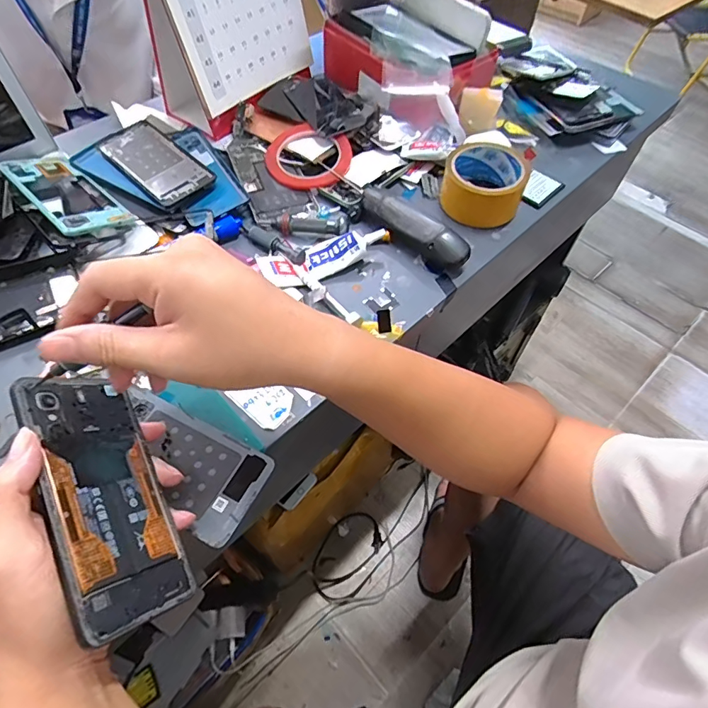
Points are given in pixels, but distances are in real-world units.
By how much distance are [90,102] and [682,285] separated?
1.688m

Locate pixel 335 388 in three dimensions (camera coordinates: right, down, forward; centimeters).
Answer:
(-1.1, 2.1, 27.3)

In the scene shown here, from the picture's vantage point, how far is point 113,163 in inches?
21.30

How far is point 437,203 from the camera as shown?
0.553m

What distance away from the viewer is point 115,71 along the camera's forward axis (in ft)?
2.668

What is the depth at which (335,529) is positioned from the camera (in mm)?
1030

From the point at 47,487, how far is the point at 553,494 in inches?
13.50

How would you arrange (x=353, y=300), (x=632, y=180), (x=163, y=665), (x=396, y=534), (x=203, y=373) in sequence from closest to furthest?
1. (x=203, y=373)
2. (x=353, y=300)
3. (x=163, y=665)
4. (x=396, y=534)
5. (x=632, y=180)

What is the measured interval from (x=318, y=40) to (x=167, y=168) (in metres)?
0.324

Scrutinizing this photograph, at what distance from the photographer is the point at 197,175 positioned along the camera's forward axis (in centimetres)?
52.6

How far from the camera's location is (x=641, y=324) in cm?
137.6

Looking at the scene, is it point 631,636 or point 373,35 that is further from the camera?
point 373,35

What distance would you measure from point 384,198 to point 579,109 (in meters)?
0.328

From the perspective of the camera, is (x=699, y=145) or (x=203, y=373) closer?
(x=203, y=373)

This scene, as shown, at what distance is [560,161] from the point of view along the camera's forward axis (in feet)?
1.986

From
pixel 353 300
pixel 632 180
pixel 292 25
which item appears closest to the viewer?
pixel 353 300

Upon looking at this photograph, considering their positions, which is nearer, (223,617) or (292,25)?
(292,25)

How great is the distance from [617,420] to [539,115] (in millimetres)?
877

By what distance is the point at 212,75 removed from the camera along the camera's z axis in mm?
568

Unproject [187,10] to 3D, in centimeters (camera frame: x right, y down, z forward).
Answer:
(-18.9, -39.2, 51.8)

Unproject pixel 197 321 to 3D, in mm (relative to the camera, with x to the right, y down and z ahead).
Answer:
(-80, -17, 233)

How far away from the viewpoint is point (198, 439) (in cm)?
36.4

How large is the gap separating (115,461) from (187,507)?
0.066m
